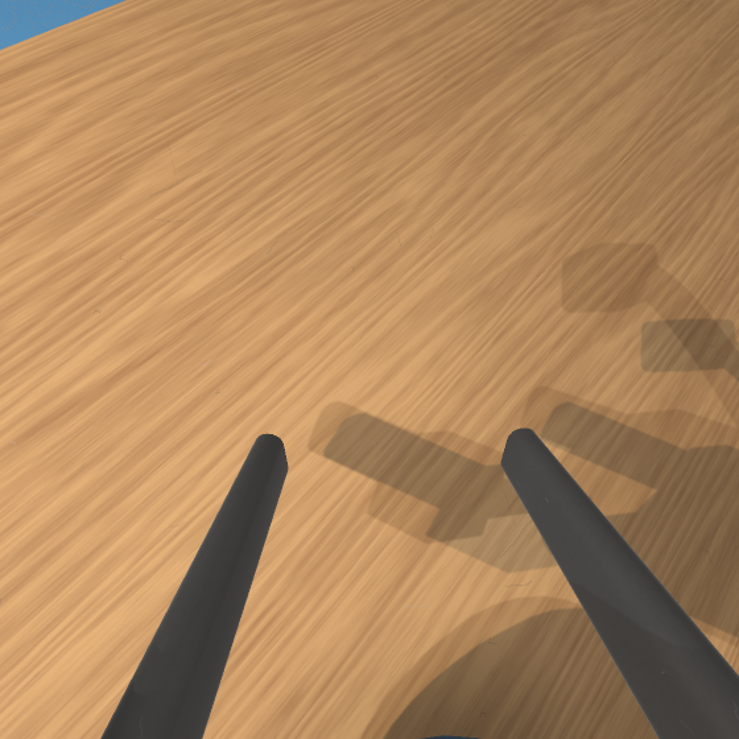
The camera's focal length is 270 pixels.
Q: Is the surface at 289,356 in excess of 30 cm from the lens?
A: no
